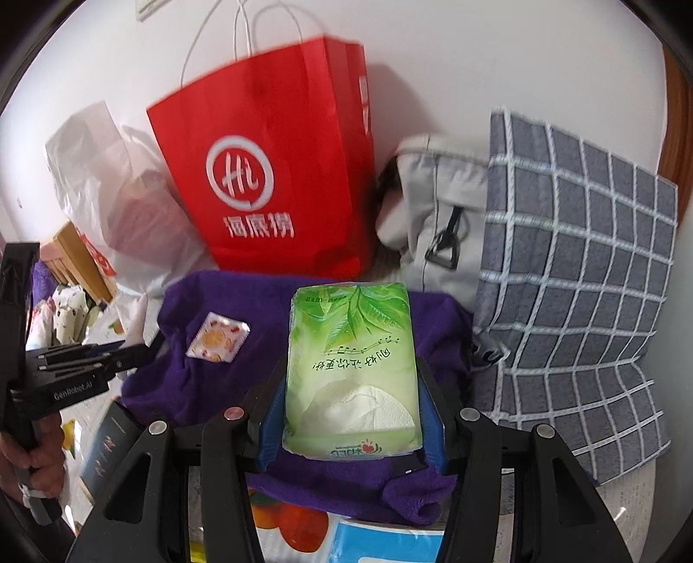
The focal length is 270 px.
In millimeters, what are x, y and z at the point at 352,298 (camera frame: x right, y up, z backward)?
(0, -2, -117)

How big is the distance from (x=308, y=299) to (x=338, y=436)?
0.061 metres

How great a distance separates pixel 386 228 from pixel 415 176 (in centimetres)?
7.0

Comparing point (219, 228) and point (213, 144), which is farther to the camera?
point (219, 228)

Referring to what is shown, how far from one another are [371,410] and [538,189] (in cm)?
18.0

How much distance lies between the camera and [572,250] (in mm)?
152

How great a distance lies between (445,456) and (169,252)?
401mm

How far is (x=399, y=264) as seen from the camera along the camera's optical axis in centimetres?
34.6

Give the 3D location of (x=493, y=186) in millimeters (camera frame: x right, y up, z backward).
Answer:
(101, 78, -161)

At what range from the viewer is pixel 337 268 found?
30.5 centimetres

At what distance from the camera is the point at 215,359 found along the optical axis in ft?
0.847

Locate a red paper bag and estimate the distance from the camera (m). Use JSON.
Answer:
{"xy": [277, 173], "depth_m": 0.228}

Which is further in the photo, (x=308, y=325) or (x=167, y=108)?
(x=167, y=108)

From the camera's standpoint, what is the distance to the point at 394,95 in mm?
250

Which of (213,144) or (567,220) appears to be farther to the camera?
(213,144)

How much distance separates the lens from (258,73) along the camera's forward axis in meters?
0.156

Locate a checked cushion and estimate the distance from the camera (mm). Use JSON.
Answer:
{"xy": [576, 269], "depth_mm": 156}

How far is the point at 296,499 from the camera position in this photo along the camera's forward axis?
146 mm

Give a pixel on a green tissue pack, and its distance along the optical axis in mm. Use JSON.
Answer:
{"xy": [351, 373], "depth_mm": 95}

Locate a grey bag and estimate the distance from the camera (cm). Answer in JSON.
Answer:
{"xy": [438, 208], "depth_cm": 23.5}

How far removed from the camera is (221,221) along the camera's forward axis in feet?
0.951
